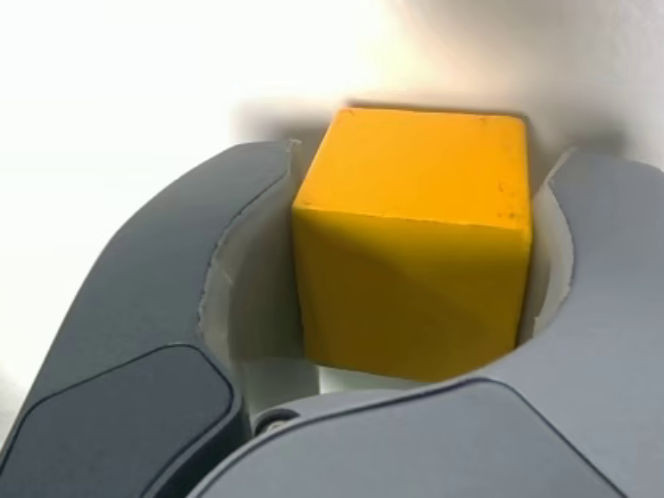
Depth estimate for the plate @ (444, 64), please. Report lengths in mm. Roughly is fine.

not in view

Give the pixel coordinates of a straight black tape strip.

straight black tape strip not found

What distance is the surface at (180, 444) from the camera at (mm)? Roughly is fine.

65 mm

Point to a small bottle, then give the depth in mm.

not visible

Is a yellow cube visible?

yes

